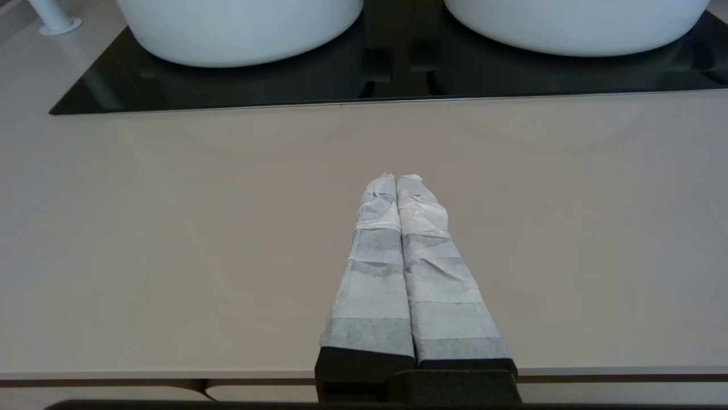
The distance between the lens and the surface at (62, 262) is 28.3 cm.
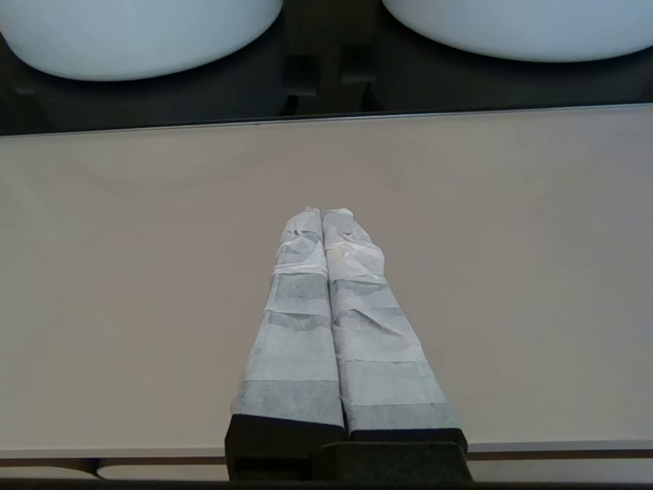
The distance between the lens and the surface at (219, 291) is 27.9 cm.
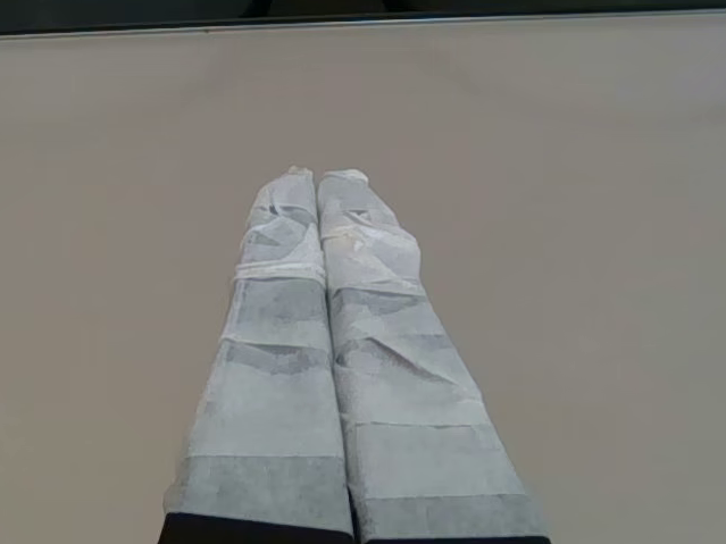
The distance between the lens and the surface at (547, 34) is 39.7 cm.
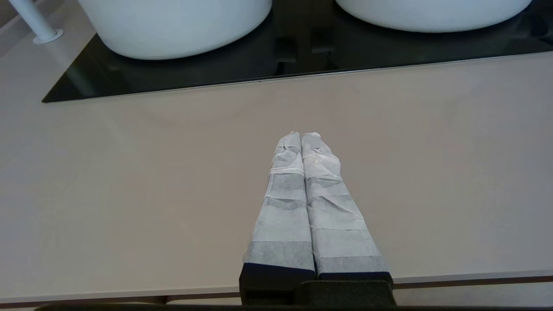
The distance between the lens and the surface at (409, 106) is 33.6 cm.
